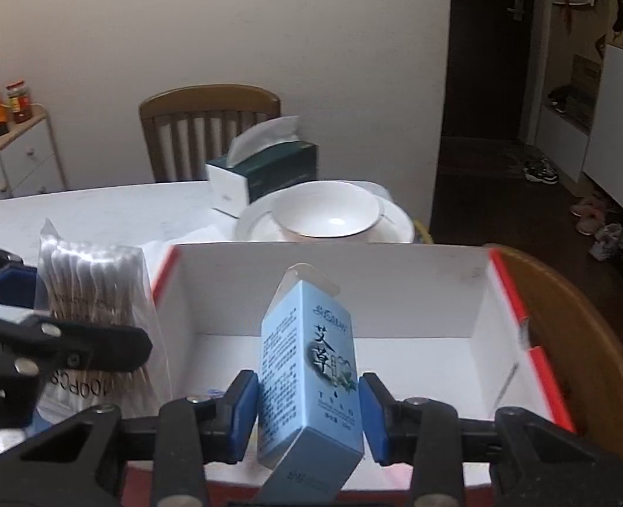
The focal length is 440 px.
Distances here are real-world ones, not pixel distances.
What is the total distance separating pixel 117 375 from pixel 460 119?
10.039 feet

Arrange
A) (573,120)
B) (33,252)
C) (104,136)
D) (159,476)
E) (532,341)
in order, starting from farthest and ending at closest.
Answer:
(573,120), (104,136), (33,252), (532,341), (159,476)

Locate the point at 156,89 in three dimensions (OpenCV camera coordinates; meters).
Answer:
(-0.476, -0.510, 1.223)

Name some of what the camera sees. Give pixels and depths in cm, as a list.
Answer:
- light blue carton [307,376]: 12.6 cm
- box [378,290]: 38.1 cm
- swab bag [91,301]: 15.0 cm
- wooden chair [207,125]: 128.8 cm

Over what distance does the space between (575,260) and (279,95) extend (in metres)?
1.52

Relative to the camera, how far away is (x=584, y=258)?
1802mm

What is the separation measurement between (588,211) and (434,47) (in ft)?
4.85

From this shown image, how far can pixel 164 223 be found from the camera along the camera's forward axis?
1.996 ft

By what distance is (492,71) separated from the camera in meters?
2.64

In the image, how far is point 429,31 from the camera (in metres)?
1.15

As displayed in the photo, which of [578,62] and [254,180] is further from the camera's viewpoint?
[578,62]

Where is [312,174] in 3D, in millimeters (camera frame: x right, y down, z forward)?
(1, -119, 655)

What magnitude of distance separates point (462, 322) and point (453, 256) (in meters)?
0.08

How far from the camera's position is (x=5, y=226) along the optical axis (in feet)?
2.07

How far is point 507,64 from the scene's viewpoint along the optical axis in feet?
8.54

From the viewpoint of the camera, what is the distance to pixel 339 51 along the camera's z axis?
1.18 m

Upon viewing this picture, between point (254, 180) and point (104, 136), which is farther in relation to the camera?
point (104, 136)

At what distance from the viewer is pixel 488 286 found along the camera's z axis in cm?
35.9
